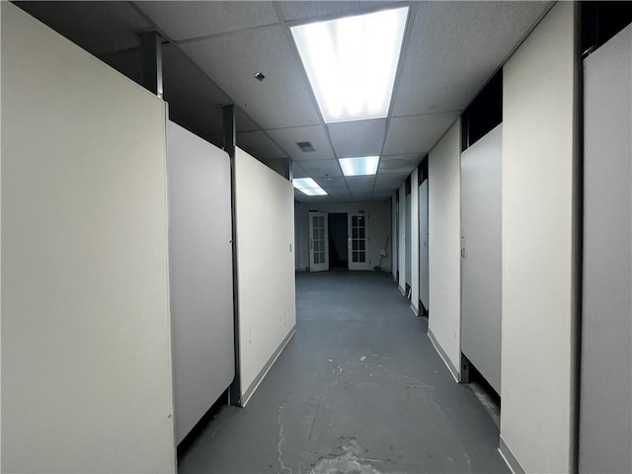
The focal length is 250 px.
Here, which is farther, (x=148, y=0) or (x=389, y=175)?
(x=389, y=175)

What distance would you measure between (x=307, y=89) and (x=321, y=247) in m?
7.64

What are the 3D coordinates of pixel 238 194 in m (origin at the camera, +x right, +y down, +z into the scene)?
(-0.66, -0.37, 2.16)

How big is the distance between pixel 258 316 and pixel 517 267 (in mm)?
2104

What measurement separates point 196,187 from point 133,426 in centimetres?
129

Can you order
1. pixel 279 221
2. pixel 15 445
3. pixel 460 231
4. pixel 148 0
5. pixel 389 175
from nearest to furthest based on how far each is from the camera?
pixel 15 445, pixel 148 0, pixel 460 231, pixel 279 221, pixel 389 175

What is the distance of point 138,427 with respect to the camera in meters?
1.17

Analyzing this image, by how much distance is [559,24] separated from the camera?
3.71ft

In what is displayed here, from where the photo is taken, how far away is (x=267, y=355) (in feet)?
8.73

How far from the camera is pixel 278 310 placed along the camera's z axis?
3.05 m

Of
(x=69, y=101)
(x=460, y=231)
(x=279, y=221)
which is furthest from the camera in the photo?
(x=279, y=221)

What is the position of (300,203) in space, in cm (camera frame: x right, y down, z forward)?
(-57, -124, 946)

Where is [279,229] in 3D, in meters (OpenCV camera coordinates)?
(-0.46, -0.09, 3.22)

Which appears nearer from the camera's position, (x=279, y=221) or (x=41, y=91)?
(x=41, y=91)

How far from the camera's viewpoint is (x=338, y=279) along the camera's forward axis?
7516mm

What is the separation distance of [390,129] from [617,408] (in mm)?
2478

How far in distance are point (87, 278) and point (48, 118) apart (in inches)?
22.1

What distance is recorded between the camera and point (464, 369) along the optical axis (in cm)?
238

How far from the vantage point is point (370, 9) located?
3.92ft

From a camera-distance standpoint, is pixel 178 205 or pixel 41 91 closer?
pixel 41 91

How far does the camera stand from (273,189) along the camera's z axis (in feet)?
9.74

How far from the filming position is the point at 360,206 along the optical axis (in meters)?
9.27

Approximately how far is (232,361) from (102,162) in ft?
5.61
